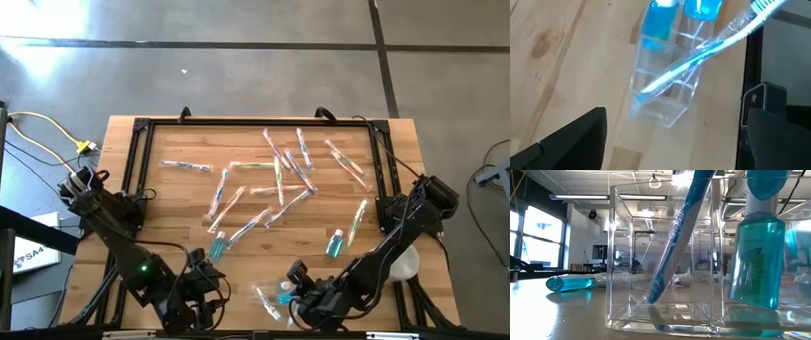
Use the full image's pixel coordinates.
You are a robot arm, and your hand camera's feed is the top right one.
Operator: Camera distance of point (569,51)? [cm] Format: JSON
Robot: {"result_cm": 33.5}
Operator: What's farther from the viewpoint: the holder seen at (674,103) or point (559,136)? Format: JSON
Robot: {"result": "holder seen at (674,103)"}
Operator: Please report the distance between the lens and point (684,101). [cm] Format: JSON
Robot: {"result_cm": 33.7}
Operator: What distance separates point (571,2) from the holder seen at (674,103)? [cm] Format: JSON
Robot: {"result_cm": 19.1}
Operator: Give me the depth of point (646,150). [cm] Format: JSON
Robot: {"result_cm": 30.8}
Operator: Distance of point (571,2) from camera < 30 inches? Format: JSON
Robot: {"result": true}
